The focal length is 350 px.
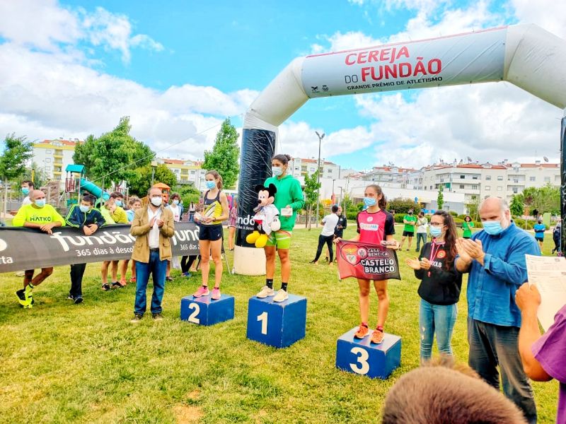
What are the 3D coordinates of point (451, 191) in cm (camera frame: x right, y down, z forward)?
(3167, -380, 6644)

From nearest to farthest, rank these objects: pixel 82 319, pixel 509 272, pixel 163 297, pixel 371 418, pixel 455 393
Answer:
1. pixel 455 393
2. pixel 509 272
3. pixel 371 418
4. pixel 82 319
5. pixel 163 297

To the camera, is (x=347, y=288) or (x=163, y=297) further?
(x=347, y=288)

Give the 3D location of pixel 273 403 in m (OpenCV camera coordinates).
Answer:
(-0.09, 1.77, 3.25)

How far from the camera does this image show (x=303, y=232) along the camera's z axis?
22.3 meters

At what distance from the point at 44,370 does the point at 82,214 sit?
3322 mm

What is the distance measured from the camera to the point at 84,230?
6336 millimetres

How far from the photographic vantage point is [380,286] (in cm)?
413

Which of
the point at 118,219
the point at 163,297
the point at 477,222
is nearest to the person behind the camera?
the point at 163,297

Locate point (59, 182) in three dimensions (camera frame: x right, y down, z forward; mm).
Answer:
(-18405, -2421, 29062)

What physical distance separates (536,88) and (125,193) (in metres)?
41.7

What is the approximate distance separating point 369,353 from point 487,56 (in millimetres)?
5150

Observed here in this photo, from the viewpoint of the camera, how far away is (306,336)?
4926 mm

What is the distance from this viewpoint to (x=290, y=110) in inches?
314

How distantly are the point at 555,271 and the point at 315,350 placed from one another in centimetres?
313

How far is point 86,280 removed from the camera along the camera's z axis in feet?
25.1

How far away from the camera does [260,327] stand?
183 inches

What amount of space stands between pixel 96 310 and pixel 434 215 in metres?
5.22

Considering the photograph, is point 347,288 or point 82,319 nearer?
point 82,319

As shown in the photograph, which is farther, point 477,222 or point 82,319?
point 477,222

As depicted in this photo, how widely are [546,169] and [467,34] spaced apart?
286 feet

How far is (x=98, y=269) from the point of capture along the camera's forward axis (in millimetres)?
9008

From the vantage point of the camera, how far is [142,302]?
530cm
